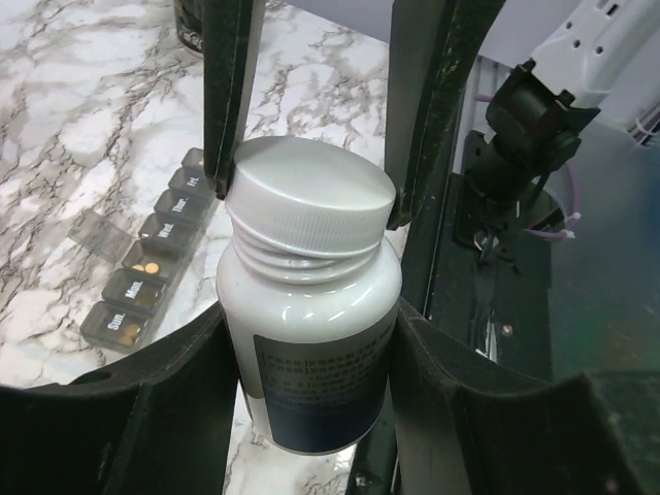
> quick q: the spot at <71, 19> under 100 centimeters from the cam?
Yes.
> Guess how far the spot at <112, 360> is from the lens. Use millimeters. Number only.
286
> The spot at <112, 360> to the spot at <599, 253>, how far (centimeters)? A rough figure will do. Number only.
51
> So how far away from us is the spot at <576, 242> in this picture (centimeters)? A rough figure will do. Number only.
47
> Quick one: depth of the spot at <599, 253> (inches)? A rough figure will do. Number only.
18
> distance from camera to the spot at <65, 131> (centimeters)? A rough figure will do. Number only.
39
